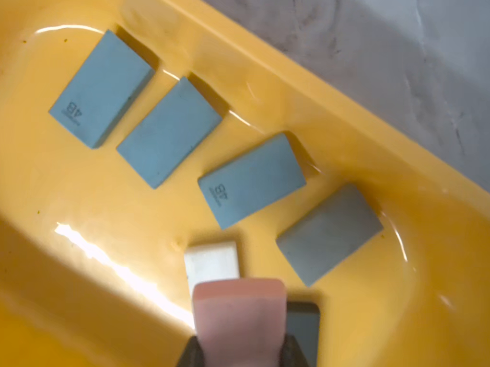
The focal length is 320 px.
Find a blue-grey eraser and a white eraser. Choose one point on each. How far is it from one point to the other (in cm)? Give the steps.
Blue-grey eraser: pixel (110, 80), depth ≈ 14.2 cm
White eraser: pixel (212, 263), depth ≈ 14.9 cm
Offset across the image ≈ 8.9 cm
Depth offset = 14.9 - 14.2 = 0.7 cm
Distance = √(offset across the image² + depth offset²) = √(8.9² + 0.7²) = 8.9 cm
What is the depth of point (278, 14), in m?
0.152
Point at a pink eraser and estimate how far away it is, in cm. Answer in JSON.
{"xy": [238, 307], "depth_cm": 8.3}
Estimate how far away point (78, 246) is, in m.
0.160
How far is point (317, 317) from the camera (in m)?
0.152
